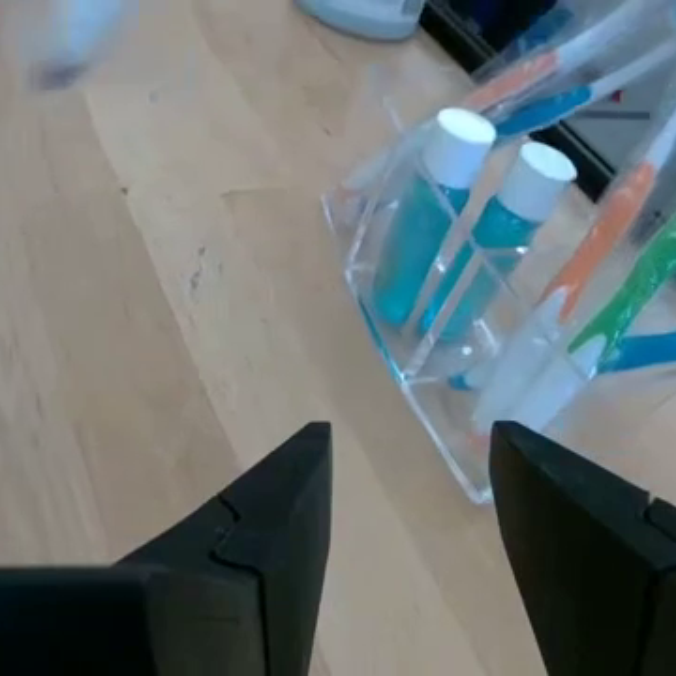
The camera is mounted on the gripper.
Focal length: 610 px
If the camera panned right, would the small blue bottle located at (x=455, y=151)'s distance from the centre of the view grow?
no
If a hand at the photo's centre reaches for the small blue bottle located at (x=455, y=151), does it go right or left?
right
